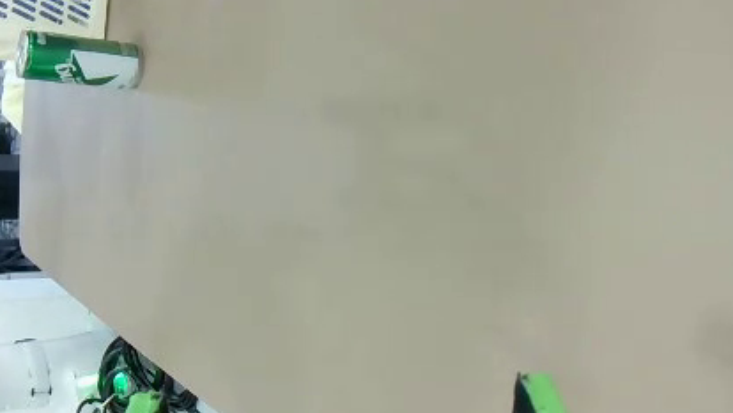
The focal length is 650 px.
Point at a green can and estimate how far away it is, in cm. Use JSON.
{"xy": [48, 57], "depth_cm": 58.5}
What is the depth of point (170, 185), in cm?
60.3
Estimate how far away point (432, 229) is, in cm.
34.7
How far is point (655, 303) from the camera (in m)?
0.240
